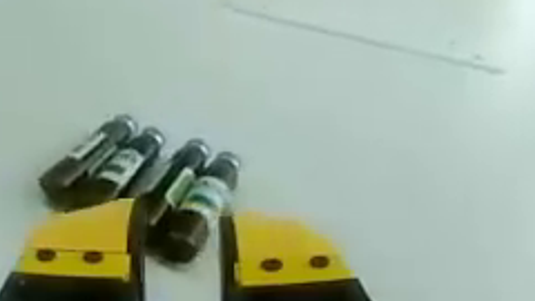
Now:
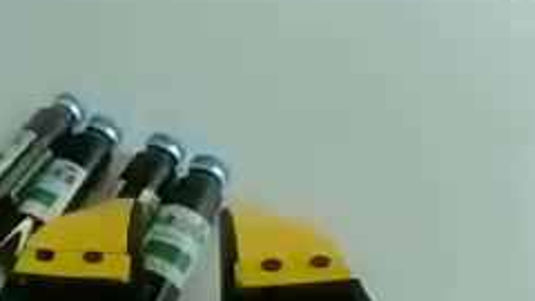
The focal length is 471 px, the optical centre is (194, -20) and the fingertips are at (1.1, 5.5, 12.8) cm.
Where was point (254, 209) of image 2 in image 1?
[255, 213]
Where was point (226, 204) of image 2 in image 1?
[227, 207]
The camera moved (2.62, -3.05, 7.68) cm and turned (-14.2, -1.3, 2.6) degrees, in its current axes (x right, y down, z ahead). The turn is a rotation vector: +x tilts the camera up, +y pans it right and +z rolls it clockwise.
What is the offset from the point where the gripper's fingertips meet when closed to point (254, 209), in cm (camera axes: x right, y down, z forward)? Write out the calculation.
In image 1: (255, 213)
Lens distortion: noticeable, but triangulation still works here
With the camera's turn undone = (255, 213) rotated by (14.2, 1.3, -2.6) degrees = (268, 79)
Parallax in y = 79 - 209 = -130 px
Pixels from centre = 79 - (-20) = 99 px
Depth = (focal length * move down - pixels from centre * move ahead) / parallax = (471 * (-3.05) - 99 * 7.68) / (-130) = (-1436.55 - 760.32) / (-130) = -2196.87 / (-130) = 16.9 cm
Right of the camera ≈ 2.4 cm
Down from the camera ≈ 9.1 cm
From the fingertips = (right, down, depth) - fingertips = (2.4, 9.1, 16.9) - (1.1, 5.5, 12.8) = (1.3, 3.6, 4.1) cm
If I closed now, would that point be between the fingertips? no
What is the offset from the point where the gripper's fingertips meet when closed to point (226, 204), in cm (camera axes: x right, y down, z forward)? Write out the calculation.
In image 1: (227, 207)
Lens distortion: noticeable, but triangulation still works here
With the camera's turn undone = (227, 207) rotated by (14.2, 1.3, -2.6) degrees = (242, 75)
Parallax in y = 75 - 204 = -129 px
Pixels from centre = 75 - (-20) = 95 px
Depth = (focal length * move down - pixels from centre * move ahead) / parallax = (471 * (-3.05) - 95 * 7.68) / (-129) = (-1436.55 - 729.6) / (-129) = -2166.15 / (-129) = 16.8 cm
Right of the camera ≈ 1.2 cm
Down from the camera ≈ 8.7 cm
From the fingertips = (right, down, depth) - fingertips = (1.2, 8.7, 16.8) - (1.1, 5.5, 12.8) = (0.1, 3.2, 4.0) cm
If I closed now, would that point be between the fingertips? no
